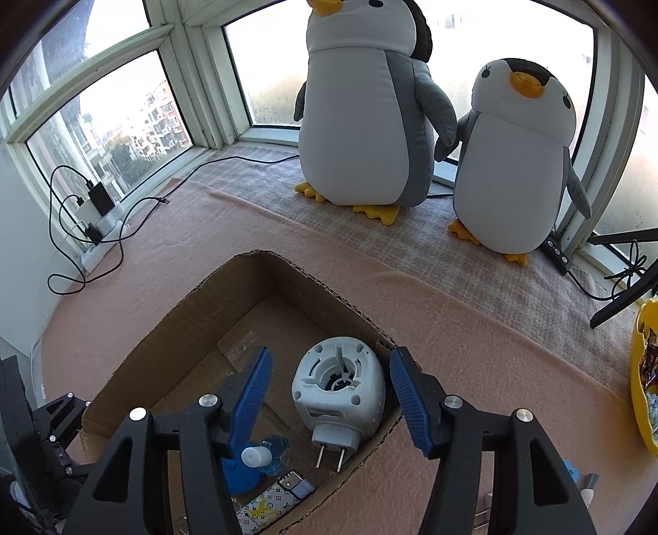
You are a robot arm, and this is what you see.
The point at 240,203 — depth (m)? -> 0.347 metres
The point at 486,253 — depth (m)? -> 0.246 metres
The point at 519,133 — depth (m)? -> 0.141 metres
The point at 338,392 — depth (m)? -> 0.133 metres
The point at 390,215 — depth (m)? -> 0.286 metres
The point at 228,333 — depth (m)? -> 0.220 metres
